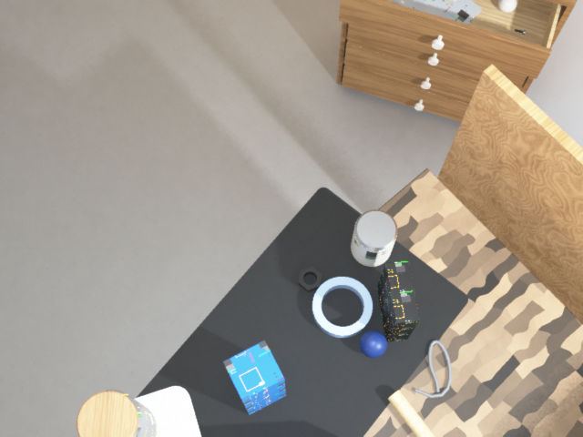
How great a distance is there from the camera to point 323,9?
8.691ft

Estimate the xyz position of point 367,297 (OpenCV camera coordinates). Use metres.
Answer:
(0.134, 0.139, 1.489)

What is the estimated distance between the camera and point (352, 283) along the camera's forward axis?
1497 millimetres

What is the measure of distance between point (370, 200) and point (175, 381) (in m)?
1.118

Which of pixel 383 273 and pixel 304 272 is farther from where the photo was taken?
pixel 304 272

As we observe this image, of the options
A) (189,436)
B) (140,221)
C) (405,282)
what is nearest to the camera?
(189,436)

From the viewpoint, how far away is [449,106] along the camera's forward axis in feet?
8.017

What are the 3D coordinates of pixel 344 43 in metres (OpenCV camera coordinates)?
(0.147, -0.485, 2.335)

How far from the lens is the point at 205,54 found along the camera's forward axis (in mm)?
2600

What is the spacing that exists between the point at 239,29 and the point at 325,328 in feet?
4.633

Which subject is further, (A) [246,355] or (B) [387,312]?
(B) [387,312]

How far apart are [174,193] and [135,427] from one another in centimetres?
142.5

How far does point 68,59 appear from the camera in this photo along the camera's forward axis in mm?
2596

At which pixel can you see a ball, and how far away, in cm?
(373,344), 143.9 cm

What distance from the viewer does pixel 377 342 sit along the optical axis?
56.68 inches

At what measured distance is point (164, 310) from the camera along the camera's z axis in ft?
7.679

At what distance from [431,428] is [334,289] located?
0.292 meters

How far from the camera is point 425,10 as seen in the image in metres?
1.998
